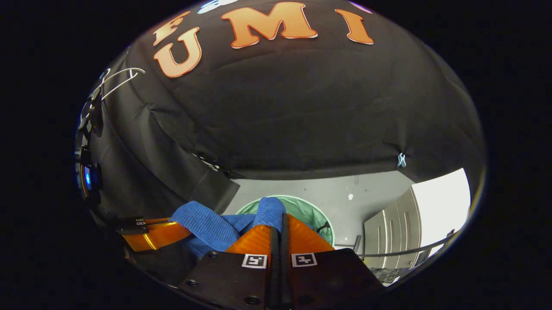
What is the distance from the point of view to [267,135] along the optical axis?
79.7 cm

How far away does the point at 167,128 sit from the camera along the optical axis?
0.630m

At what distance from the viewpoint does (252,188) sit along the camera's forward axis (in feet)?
3.959

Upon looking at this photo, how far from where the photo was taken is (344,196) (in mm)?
981

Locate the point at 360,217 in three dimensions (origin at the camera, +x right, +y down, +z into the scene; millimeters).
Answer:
(624, 504, 806)

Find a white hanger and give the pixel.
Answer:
(116, 82)

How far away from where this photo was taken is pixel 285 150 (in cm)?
89.9

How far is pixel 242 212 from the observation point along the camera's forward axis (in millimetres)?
518

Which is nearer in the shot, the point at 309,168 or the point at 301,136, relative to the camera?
the point at 301,136

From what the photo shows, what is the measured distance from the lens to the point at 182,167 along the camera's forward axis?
83.4 centimetres

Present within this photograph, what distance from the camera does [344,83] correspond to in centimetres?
51.6

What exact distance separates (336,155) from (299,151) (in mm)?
276

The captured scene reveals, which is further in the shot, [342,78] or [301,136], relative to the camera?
[301,136]

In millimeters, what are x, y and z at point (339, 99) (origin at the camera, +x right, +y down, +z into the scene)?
(314, -339, 586)

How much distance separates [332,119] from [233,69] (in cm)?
57.9

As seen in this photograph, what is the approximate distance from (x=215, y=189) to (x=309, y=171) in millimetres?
814

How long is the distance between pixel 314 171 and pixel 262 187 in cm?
47.9

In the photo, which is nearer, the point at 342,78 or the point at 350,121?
the point at 342,78
